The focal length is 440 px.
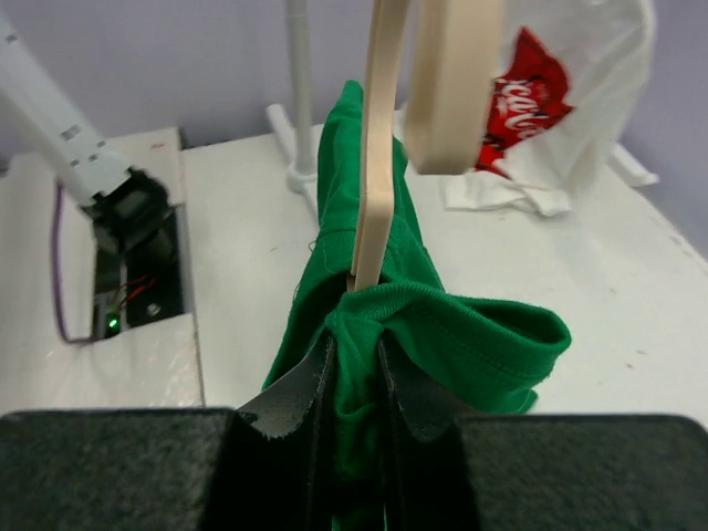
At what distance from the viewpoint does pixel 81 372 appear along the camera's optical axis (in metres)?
0.51

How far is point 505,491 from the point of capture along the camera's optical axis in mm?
30

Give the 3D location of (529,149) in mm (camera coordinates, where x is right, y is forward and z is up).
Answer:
(260, 675, 191)

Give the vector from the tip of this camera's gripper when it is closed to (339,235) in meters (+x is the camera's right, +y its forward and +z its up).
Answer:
(-0.007, 0.005, 0.031)

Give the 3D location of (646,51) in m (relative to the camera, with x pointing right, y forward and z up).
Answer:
(0.283, 0.429, 0.220)

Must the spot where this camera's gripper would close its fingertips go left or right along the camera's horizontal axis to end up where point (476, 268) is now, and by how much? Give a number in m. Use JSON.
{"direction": "right", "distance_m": 0.159}

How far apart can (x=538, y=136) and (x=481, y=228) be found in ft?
0.55

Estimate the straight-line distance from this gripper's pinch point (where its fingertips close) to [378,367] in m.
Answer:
0.04

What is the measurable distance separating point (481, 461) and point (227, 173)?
2.443 feet

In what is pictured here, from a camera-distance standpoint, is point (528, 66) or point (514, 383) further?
point (528, 66)

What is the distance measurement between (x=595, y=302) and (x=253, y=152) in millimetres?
582

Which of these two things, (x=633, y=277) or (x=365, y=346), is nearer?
(x=365, y=346)

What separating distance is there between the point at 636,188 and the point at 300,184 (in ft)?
1.79

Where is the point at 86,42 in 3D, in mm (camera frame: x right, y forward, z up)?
(-403, 627, 335)

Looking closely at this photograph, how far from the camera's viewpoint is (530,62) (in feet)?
2.25

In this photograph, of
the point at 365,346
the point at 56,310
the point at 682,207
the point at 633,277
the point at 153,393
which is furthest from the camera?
the point at 682,207

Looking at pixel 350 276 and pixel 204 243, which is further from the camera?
pixel 204 243

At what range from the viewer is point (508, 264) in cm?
60.9

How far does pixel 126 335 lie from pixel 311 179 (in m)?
0.34

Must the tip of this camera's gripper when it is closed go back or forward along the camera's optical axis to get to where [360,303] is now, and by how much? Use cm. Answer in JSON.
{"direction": "back", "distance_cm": 2.0}

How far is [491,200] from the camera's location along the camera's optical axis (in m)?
0.66

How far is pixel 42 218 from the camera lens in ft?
2.12

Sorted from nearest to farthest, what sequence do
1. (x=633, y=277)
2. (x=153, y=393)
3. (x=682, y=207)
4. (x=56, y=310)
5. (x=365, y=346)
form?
(x=365, y=346), (x=153, y=393), (x=56, y=310), (x=633, y=277), (x=682, y=207)

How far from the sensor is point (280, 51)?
0.72 meters

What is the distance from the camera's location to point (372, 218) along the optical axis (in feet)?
0.35

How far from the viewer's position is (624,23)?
0.46 metres

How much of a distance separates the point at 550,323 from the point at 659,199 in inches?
28.01
